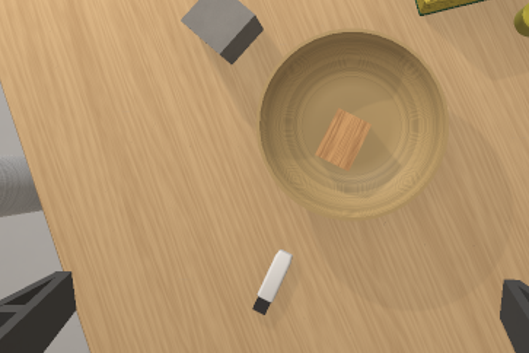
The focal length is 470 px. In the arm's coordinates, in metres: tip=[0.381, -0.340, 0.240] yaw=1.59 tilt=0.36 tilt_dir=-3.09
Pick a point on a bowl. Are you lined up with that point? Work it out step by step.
Bowl: at (367, 92)
Where the gripper would land: (329, 195)
Gap right in the picture ≈ 0.033 m
Gap up in the picture ≈ 0.090 m
Picture right, in the arm's axes = (cos(yaw), sin(yaw)) = (cos(1.59), sin(1.59)) = (-0.019, 1.000)
Picture up, in the arm's axes = (-sin(yaw), cos(yaw)) = (-1.000, -0.019)
Move = gap right × picture right + gap up × picture up = 0.033 × (-0.019, 1.000) + 0.090 × (-1.000, -0.019) = (-0.091, 0.031) m
Target = tip + move = (0.381, -0.340) + (-0.091, 0.031) = (0.290, -0.309) m
Length of the move = √((-0.091)² + 0.031²) = 0.096 m
Lined up (within 0.02 m)? 0.096 ≥ 0.02, so no
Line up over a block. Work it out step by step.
Block: at (343, 139)
Where the gripper would land: (329, 195)
Gap right in the picture ≈ 0.011 m
Gap up in the picture ≈ 0.048 m
Picture right, in the arm's axes = (cos(yaw), sin(yaw)) = (cos(1.59), sin(1.59)) = (-0.019, 1.000)
Picture up, in the arm's axes = (-sin(yaw), cos(yaw)) = (-1.000, -0.019)
Move = gap right × picture right + gap up × picture up = 0.011 × (-0.019, 1.000) + 0.048 × (-1.000, -0.019) = (-0.048, 0.010) m
Target = tip + move = (0.381, -0.340) + (-0.048, 0.010) = (0.333, -0.330) m
Length of the move = √((-0.048)² + 0.010²) = 0.049 m
Lined up already (within 0.02 m)? 0.049 ≥ 0.02, so no
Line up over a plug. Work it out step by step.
Plug: at (273, 280)
Where the gripper would land: (329, 195)
Gap right in the picture ≈ -0.046 m
Gap up in the picture ≈ -0.071 m
Picture right, in the arm's axes = (cos(yaw), sin(yaw)) = (cos(1.59), sin(1.59)) = (-0.019, 1.000)
Picture up, in the arm's axes = (-sin(yaw), cos(yaw)) = (-1.000, -0.019)
Move = gap right × picture right + gap up × picture up = -0.046 × (-0.019, 1.000) + (-0.071) × (-1.000, -0.019) = (0.072, -0.045) m
Target = tip + move = (0.381, -0.340) + (0.072, -0.045) = (0.453, -0.385) m
Length of the move = √(0.072² + (-0.045)²) = 0.085 m
Lined up already (within 0.02 m)? 0.085 ≥ 0.02, so no
